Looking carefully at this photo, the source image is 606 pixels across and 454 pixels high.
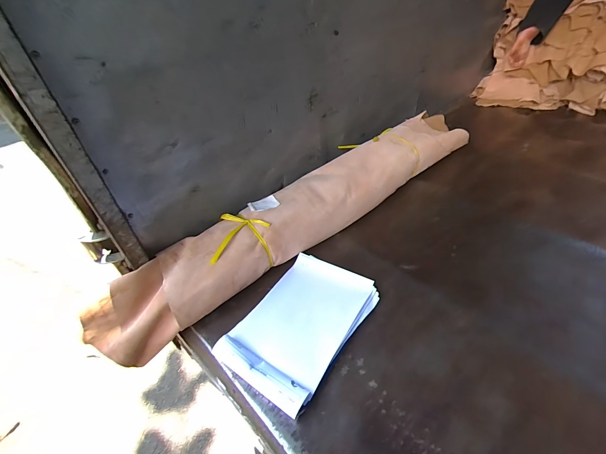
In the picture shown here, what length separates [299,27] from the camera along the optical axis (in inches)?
28.45

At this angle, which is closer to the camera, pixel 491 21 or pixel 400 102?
pixel 400 102

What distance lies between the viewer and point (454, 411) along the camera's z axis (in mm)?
499

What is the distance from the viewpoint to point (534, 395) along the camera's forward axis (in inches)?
19.76

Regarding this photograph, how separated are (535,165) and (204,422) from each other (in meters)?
1.576

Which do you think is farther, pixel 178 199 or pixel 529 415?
pixel 178 199

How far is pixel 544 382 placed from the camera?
1.681 ft

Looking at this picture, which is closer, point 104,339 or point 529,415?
point 529,415

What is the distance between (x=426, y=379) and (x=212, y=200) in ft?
1.982

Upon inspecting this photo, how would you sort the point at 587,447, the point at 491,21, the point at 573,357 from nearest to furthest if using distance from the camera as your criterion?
the point at 587,447
the point at 573,357
the point at 491,21

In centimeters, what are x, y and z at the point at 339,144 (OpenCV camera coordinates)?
(12.5, -28.0, 100.8)

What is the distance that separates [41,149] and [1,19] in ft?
0.622

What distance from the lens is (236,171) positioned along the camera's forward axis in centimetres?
76.8

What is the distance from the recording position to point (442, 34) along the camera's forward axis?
3.715 feet

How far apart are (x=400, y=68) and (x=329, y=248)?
0.730 meters

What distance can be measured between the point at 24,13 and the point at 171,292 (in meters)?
0.485

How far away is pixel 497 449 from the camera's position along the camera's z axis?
45.9cm

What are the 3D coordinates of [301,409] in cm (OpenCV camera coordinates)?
(-0.2, 30.4, 50.3)

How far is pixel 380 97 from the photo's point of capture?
1051 millimetres

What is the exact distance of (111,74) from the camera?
0.539 meters

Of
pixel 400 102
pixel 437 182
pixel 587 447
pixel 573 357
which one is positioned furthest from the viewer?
pixel 400 102

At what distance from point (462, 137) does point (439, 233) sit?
0.456 meters

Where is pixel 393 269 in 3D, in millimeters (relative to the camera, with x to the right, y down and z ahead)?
(224, 105, 731)
